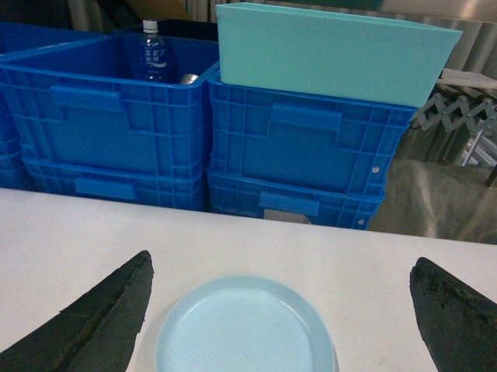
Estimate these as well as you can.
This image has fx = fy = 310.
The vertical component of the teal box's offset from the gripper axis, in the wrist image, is three centimetres up.
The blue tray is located twenty-nine centimetres from the end effector's fingertips.
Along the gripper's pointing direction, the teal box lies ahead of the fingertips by thirty-eight centimetres.
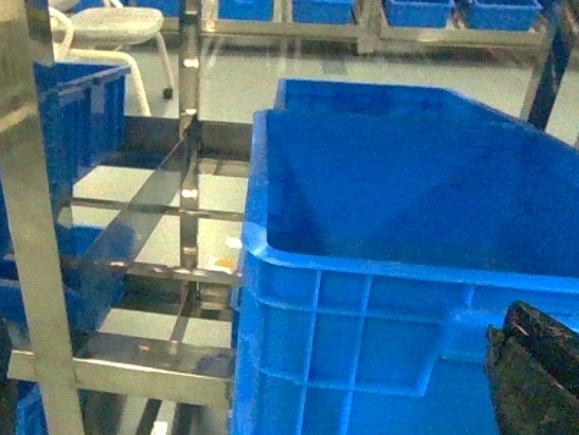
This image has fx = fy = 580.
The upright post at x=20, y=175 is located thirty-four centimetres from the end effector's fingertips.
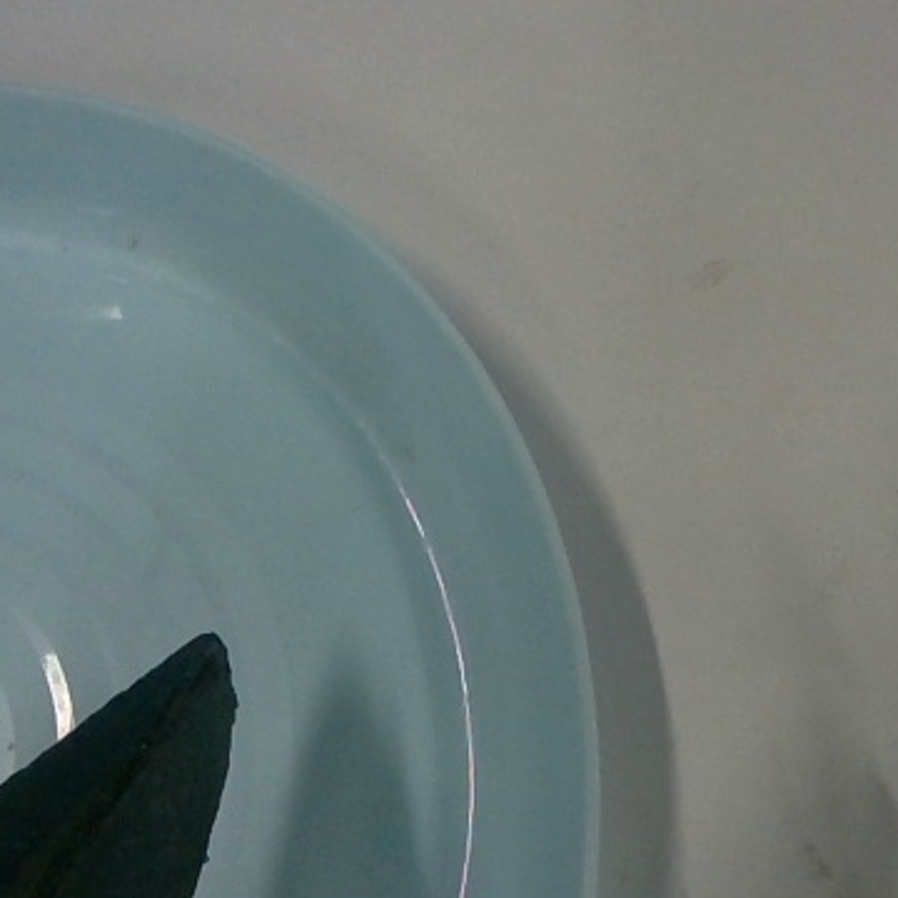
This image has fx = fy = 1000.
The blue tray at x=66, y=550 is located eight centimetres from the end effector's fingertips.
